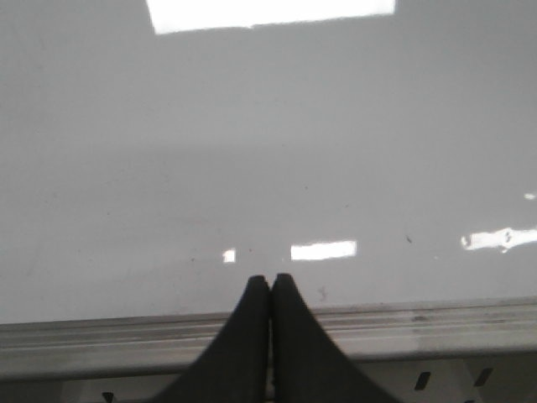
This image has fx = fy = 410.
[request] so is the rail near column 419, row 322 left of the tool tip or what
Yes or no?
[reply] no
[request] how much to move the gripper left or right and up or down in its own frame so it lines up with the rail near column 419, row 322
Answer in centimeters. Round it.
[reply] right: 6 centimeters, down: 3 centimeters
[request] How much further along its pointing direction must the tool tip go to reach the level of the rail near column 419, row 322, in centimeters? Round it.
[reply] 3 centimeters
